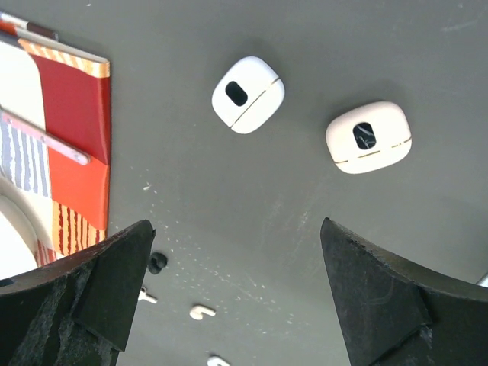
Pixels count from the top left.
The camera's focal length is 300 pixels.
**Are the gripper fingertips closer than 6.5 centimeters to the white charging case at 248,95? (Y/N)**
N

